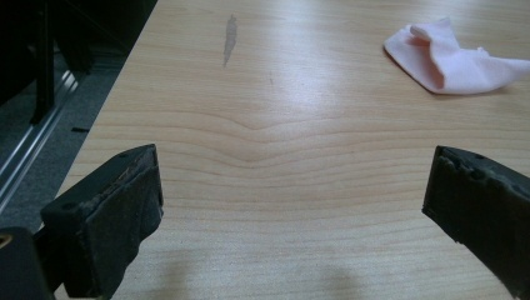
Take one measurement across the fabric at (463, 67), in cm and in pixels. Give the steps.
Actual size ≈ 9.4 cm
Edge pixels: (397, 32), (500, 87)
Size in pixels = √((500 − 397)² + (87 − 32)²) = 117 px
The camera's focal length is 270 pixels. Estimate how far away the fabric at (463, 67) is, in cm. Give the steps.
Depth = focal length × actual size / size in pixels = 270 × 9.4 / 117 = 21.7 cm
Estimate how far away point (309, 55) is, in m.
0.229
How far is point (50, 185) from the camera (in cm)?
89.8
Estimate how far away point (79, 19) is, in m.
1.136
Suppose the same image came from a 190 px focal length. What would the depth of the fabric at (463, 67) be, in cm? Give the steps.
Depth = focal length × actual size / size in pixels = 190 × 9.4 / 117 = 15.3 cm
